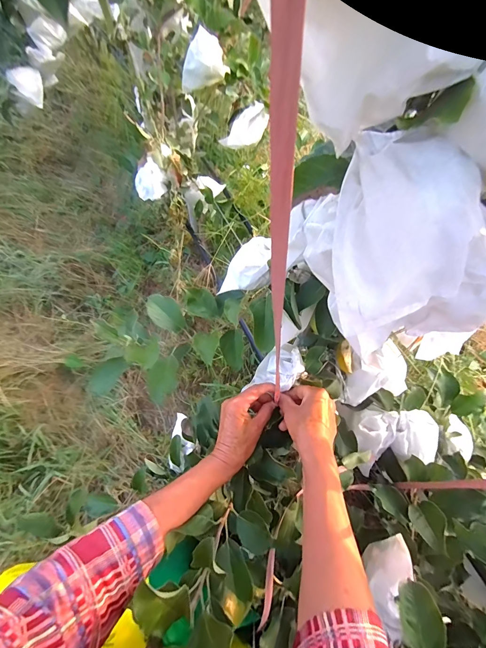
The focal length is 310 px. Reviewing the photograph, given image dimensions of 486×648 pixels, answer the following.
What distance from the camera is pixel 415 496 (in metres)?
0.518

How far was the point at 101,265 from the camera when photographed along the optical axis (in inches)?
57.18

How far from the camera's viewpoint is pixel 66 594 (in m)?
0.275

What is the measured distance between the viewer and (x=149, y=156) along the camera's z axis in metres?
0.824

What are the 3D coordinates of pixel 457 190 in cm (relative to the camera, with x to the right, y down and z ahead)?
(13.4, -8.4, 19.1)

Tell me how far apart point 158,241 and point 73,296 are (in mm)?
460

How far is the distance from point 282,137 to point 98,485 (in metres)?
1.248

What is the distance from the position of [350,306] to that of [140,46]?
2.993ft

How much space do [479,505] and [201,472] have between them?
16.18 inches

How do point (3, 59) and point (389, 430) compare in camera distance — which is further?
point (3, 59)

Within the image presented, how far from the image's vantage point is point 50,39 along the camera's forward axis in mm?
1202

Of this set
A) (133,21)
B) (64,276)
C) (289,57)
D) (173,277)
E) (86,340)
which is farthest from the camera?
(64,276)

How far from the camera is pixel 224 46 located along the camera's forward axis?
2.351 feet

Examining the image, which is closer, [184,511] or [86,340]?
[184,511]

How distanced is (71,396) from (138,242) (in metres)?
0.716

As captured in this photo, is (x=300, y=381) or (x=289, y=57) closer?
(x=289, y=57)

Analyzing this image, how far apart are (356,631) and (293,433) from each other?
187mm

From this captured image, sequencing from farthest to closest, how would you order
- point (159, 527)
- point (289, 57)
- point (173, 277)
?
point (173, 277) > point (159, 527) > point (289, 57)

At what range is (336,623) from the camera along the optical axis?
0.255 metres

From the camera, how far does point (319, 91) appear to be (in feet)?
0.657

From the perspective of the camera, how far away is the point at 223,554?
0.372 m

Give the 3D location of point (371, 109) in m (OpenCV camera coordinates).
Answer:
(0.079, -0.133, 0.190)

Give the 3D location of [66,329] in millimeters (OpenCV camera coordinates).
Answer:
(-773, 26, 1338)
